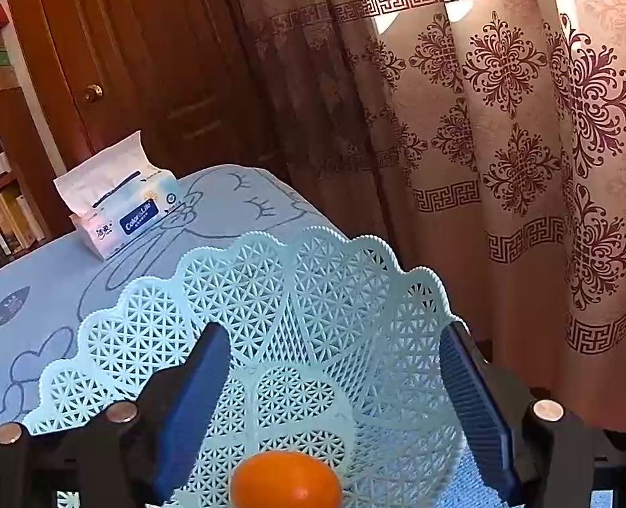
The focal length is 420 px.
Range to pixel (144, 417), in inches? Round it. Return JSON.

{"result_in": 3}

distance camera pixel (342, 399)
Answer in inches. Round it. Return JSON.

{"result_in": 8}

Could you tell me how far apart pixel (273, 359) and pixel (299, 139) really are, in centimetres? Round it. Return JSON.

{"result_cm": 93}

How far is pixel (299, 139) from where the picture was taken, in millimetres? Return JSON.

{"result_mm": 1095}

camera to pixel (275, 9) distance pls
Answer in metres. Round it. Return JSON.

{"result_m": 0.89}

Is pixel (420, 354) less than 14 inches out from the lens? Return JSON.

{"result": true}

